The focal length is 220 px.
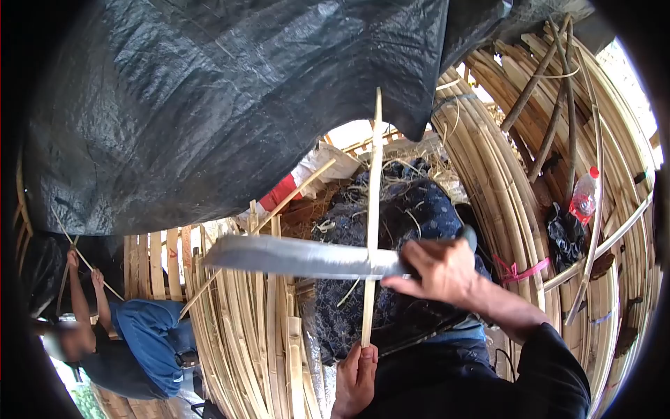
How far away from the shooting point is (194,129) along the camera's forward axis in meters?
0.404

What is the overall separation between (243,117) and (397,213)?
1.567 ft

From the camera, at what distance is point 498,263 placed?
422 millimetres

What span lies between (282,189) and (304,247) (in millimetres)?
661

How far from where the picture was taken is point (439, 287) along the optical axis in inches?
9.74

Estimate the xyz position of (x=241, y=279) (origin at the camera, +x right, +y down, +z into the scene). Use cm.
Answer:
(-32.2, 20.5, 61.9)

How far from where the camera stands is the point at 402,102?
0.562 metres

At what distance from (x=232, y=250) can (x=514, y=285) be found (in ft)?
1.907

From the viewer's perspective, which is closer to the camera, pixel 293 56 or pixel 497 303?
pixel 497 303

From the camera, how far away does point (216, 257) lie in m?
0.216

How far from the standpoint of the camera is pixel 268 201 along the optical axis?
961 millimetres

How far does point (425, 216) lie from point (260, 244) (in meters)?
0.390

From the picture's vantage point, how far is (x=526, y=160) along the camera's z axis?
1.673ft

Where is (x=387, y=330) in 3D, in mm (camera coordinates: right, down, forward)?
(101, 246, 411)

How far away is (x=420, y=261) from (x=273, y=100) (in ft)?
1.590

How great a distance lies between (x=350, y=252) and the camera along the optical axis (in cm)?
25.7

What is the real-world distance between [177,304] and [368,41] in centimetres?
129.0

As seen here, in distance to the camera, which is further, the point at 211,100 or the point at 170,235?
the point at 170,235

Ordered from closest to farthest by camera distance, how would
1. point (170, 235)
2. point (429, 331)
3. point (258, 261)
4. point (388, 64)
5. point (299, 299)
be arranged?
1. point (258, 261)
2. point (429, 331)
3. point (388, 64)
4. point (299, 299)
5. point (170, 235)

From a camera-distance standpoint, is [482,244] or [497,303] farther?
[482,244]

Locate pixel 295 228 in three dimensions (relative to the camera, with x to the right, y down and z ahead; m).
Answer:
(-0.249, 0.065, 1.172)

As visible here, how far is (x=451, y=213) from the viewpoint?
18.98 inches

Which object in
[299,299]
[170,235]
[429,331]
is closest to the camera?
[429,331]
